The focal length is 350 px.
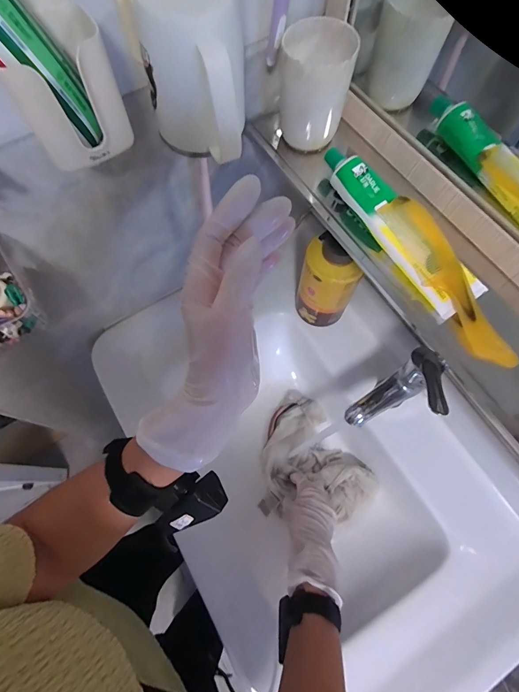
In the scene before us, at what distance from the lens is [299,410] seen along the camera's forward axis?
0.695 m

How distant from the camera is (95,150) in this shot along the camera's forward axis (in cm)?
28.8

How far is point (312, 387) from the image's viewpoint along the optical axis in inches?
27.27

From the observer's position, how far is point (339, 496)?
62.2 cm

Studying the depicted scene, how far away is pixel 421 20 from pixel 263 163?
22.8 cm

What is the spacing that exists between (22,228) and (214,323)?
0.313m

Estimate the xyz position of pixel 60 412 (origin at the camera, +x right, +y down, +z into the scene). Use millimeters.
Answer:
(-453, 151, 788)

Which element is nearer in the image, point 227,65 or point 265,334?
point 227,65

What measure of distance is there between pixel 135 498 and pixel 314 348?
0.459 meters

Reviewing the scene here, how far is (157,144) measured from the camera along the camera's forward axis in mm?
401

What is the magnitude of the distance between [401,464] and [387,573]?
0.531 ft

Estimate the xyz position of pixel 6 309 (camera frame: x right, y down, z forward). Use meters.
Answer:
(-0.278, -0.039, 0.379)

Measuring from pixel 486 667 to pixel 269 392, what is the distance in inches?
19.10

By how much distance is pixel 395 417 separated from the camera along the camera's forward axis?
602 millimetres

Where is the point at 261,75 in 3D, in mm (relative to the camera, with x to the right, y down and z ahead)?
(2, -307, 402)

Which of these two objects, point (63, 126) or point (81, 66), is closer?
point (81, 66)

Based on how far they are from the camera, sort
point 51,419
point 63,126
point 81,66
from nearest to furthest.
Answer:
1. point 81,66
2. point 63,126
3. point 51,419

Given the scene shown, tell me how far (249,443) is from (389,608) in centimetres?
32.6

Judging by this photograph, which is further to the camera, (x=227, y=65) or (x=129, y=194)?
(x=129, y=194)

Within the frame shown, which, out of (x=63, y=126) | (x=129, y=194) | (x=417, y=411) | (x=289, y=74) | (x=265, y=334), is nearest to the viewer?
(x=63, y=126)

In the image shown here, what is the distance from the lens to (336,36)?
35.7 cm

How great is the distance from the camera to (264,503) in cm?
63.8

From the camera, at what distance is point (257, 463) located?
673 mm
